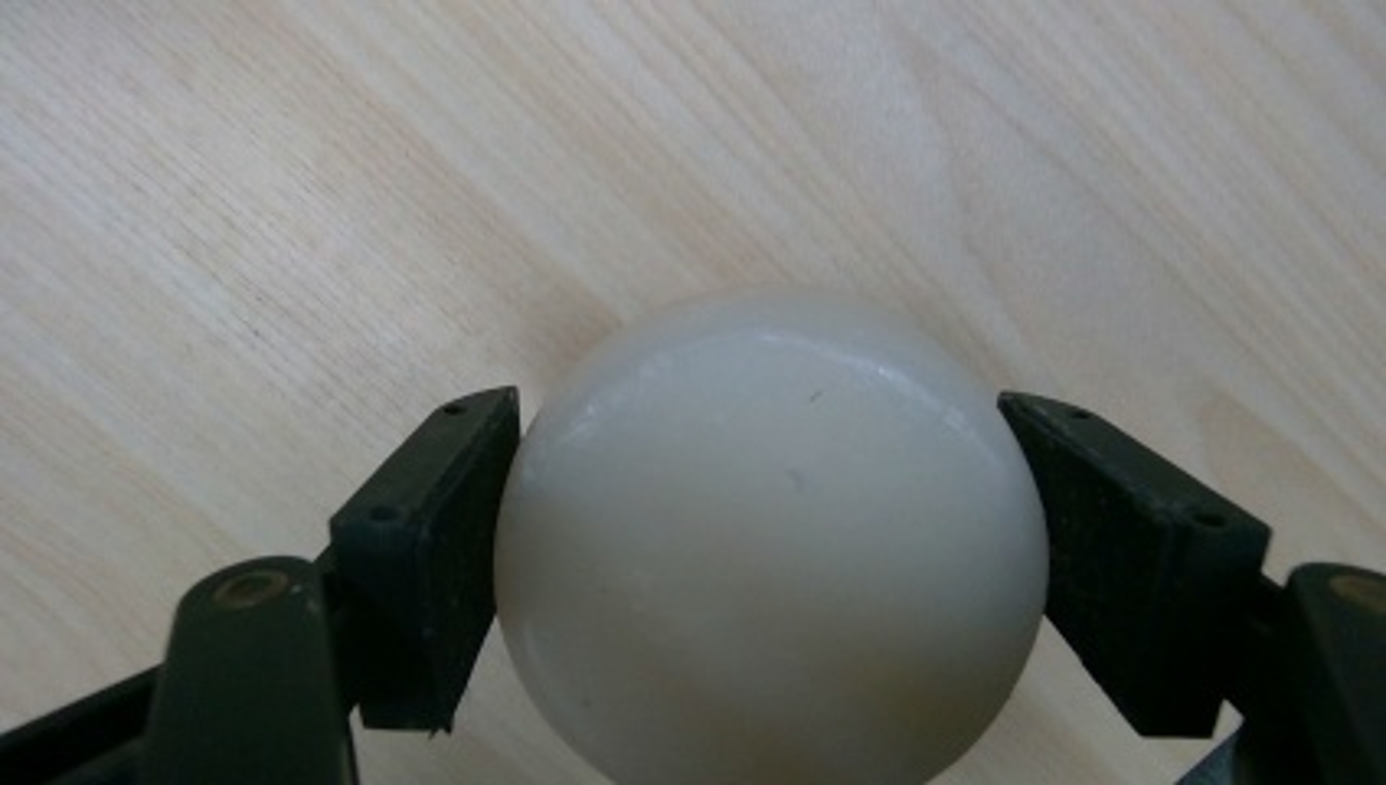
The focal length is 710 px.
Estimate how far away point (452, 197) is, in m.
0.125
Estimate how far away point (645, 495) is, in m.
0.078
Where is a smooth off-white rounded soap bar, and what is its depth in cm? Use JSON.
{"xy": [773, 557], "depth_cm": 7.7}
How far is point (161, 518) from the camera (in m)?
0.135
